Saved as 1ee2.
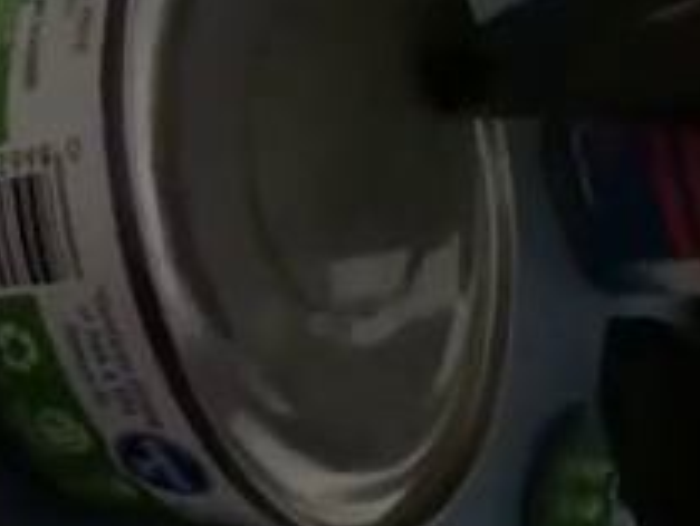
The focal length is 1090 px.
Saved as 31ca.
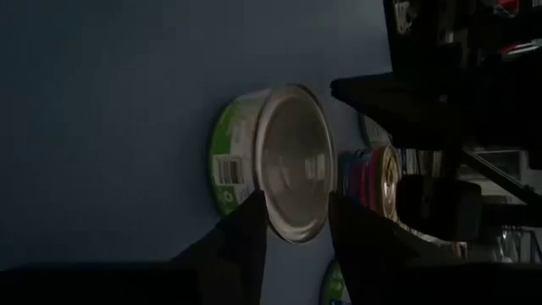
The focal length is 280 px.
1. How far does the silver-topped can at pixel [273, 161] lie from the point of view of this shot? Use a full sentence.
The silver-topped can at pixel [273, 161] is at a depth of 0.140 m.
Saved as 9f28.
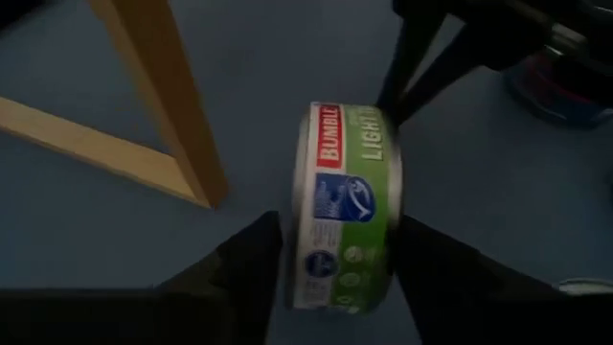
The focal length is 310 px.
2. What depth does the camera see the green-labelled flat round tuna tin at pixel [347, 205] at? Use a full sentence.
The camera's distance to the green-labelled flat round tuna tin at pixel [347, 205] comes out to 0.090 m.
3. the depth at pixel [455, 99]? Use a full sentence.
The camera sees pixel [455, 99] at a depth of 0.238 m.
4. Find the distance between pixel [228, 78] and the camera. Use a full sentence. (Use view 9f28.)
Relative to the camera, pixel [228, 78] sits at a depth of 0.245 m.
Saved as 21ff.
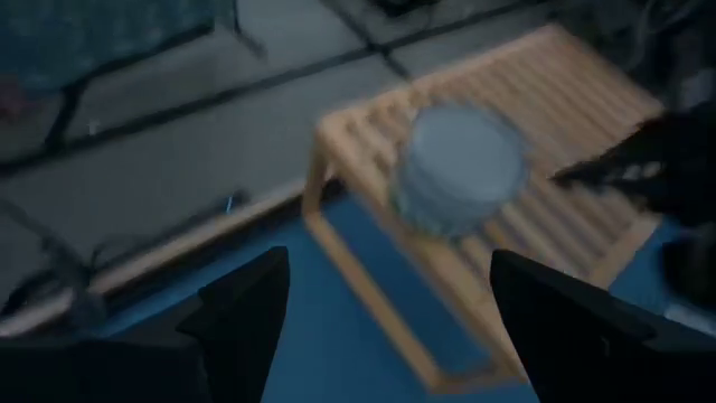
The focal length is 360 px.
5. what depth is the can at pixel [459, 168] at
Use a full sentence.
In camera coordinates, the can at pixel [459, 168] has a depth of 0.238 m.
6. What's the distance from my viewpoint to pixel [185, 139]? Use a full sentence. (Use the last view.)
Looking through the camera, pixel [185, 139] is about 1.514 m away.
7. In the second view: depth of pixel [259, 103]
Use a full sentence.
Pixel [259, 103] appears at a camera distance of 0.136 m.
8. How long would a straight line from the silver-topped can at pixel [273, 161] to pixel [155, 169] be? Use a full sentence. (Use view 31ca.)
Measured in 3D, the distance from the silver-topped can at pixel [273, 161] to pixel [155, 169] is 0.055 m.
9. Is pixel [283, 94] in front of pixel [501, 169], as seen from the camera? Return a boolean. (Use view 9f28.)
false
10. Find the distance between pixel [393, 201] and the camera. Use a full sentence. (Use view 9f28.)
The camera depth at pixel [393, 201] is 0.093 m.
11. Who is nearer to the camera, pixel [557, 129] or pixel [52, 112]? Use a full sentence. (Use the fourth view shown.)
Comparing how far pixel [557, 129] and pixel [52, 112] are from the camera, the nearer is pixel [557, 129].
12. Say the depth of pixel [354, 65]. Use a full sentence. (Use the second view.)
Pixel [354, 65] lies at roughly 0.352 m from the camera.
